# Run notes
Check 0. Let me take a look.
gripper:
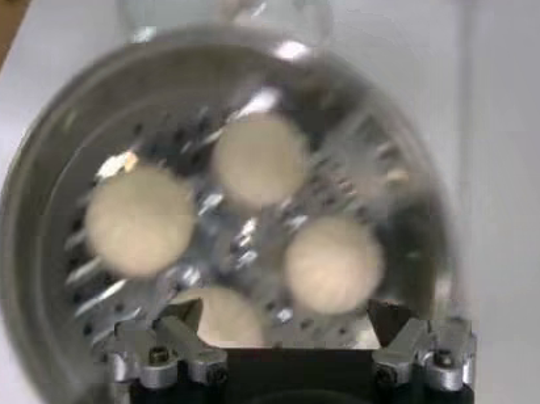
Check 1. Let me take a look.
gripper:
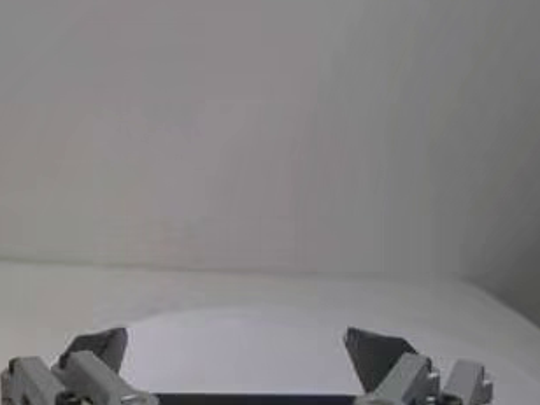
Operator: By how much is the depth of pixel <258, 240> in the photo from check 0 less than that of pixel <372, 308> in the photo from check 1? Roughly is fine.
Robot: 28 centimetres
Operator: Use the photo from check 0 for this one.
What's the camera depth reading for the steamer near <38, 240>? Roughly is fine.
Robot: 28 centimetres
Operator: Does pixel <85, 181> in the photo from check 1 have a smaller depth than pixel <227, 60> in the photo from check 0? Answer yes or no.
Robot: No
